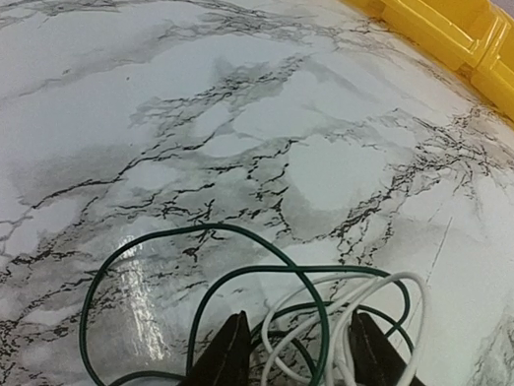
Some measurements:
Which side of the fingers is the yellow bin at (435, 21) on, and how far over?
About 13.7cm right.
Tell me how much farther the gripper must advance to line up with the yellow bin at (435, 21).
Still 26.0cm.
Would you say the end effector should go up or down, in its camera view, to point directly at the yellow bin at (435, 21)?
That's a move up.
